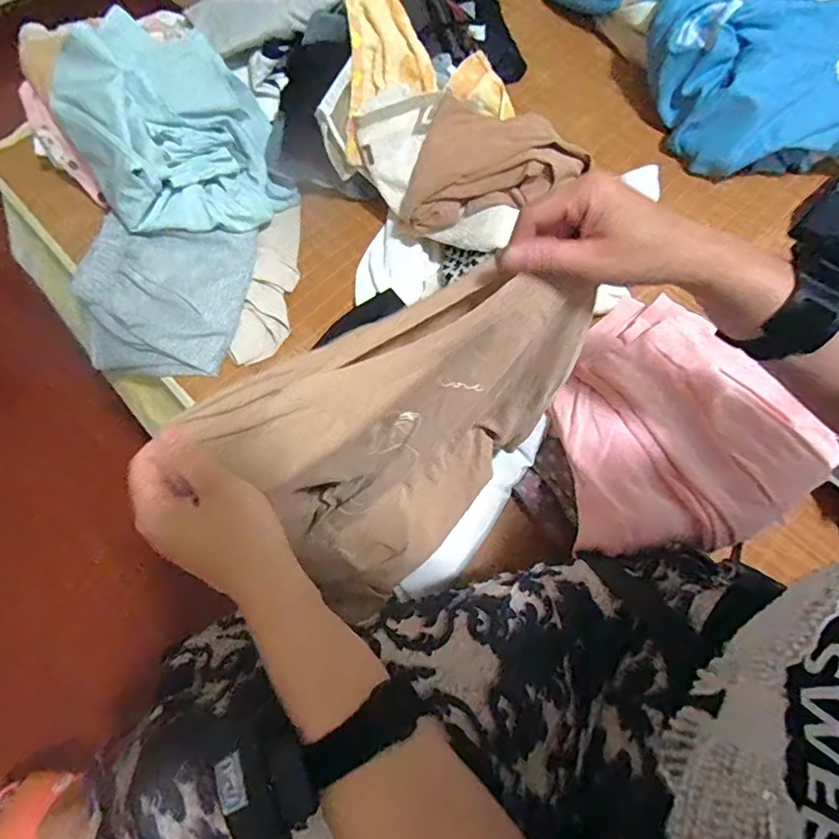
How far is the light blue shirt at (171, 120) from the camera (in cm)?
66.5
